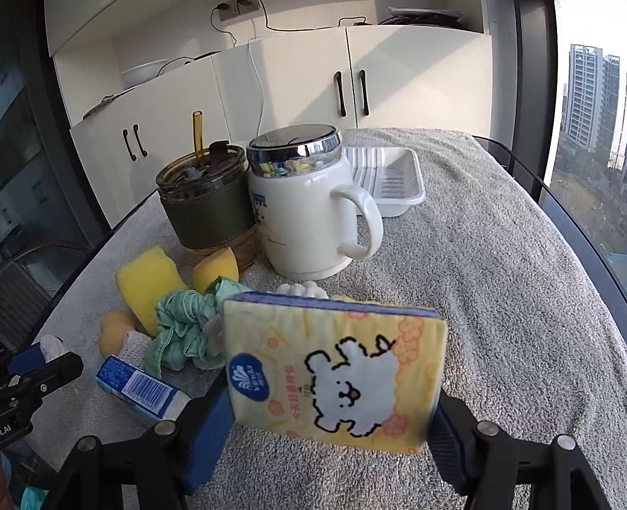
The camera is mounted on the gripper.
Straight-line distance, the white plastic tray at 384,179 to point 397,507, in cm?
Around 38.3 cm
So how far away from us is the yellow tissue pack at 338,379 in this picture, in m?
Around 0.085 m
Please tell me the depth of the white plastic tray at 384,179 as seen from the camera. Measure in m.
Around 0.401 m
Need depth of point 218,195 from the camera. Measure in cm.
Around 22.8 cm
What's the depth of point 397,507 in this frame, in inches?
Around 4.2 in
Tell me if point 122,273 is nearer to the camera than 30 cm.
Yes
